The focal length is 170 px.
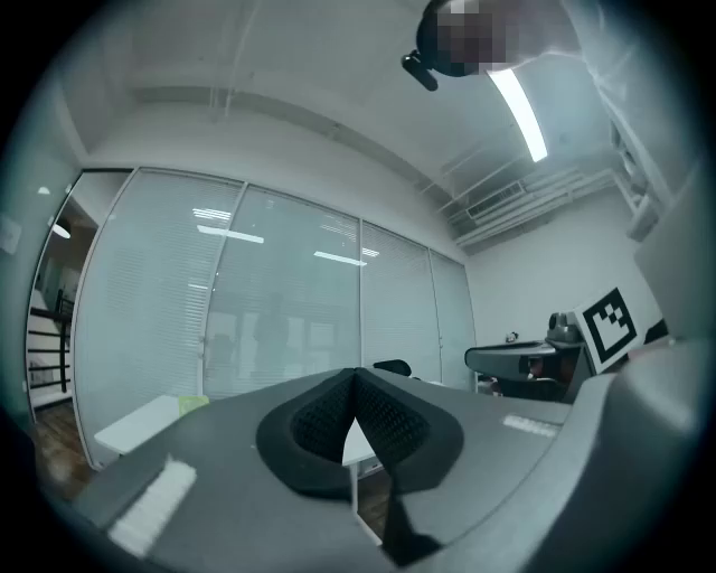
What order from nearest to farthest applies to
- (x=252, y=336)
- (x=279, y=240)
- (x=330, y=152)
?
(x=252, y=336) → (x=279, y=240) → (x=330, y=152)

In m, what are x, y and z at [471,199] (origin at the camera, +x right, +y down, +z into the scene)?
(2.046, -1.554, 2.537)

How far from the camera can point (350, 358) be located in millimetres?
1199

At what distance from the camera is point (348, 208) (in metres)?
1.606

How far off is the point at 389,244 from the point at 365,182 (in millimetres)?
852

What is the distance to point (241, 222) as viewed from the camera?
3.377 ft

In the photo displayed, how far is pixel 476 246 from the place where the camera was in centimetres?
282.1

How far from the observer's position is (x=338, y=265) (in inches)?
53.63

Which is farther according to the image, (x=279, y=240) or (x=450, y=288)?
(x=450, y=288)

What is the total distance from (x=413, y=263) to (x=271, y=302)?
1.545 meters

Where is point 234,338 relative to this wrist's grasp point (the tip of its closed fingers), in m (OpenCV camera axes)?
(-0.745, 0.263, 0.735)

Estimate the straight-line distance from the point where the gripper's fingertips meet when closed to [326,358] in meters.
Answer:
1.121

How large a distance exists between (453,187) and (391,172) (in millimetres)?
1081

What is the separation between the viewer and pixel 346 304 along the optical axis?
51.31 inches

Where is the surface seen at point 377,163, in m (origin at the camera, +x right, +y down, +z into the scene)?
(0.279, -1.793, 2.171)

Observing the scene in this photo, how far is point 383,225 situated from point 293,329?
138.5cm

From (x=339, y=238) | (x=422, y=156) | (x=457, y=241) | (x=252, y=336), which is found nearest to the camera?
(x=252, y=336)

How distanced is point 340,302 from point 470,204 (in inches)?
118.13

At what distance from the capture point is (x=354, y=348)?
1.236 metres

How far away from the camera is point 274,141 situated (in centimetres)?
132.6

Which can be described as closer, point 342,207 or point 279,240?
point 279,240

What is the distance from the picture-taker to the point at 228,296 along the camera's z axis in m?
0.887

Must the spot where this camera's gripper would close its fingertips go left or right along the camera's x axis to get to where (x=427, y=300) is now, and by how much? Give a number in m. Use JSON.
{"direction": "right", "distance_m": 0.795}

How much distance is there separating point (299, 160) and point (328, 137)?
779mm

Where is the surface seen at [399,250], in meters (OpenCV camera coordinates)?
(0.465, -0.397, 1.850)

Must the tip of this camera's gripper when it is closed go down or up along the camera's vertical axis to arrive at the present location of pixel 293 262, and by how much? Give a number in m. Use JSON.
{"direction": "up", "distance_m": 0.219}
